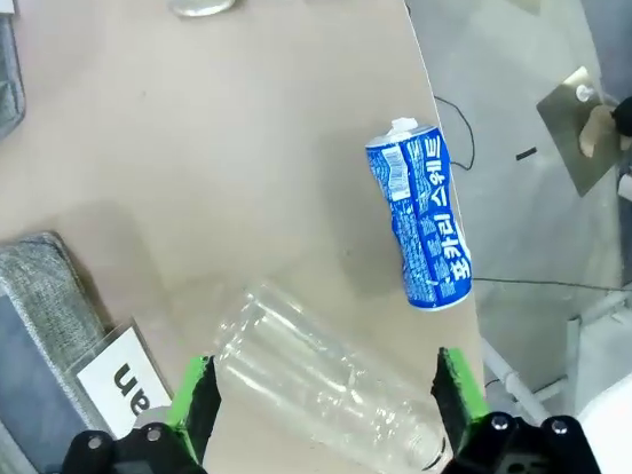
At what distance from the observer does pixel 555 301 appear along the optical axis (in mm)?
1359

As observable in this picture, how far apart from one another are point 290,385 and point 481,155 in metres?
1.084

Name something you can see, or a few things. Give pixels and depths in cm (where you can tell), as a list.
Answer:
- blue can (420, 216): 26.9 cm
- clear bottle (297, 374)

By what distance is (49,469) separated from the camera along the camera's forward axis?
336 millimetres

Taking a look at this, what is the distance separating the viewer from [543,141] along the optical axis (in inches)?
47.53

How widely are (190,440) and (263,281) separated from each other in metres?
0.217

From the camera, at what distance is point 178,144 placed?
0.939 ft

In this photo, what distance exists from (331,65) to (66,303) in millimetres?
260

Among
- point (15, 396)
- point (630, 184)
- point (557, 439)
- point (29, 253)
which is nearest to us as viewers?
point (557, 439)

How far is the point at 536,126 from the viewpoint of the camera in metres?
1.193

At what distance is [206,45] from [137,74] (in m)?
0.056

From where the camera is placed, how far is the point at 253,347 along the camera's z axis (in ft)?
1.078

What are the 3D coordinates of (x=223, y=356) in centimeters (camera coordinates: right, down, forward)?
(-7.7, 9.9, 32.8)

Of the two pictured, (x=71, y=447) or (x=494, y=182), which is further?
(x=494, y=182)

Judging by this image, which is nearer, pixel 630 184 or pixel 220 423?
pixel 220 423

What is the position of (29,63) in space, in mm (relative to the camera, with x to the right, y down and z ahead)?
(-231, -141, 256)

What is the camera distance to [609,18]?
1114mm

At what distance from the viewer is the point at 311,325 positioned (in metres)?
0.329
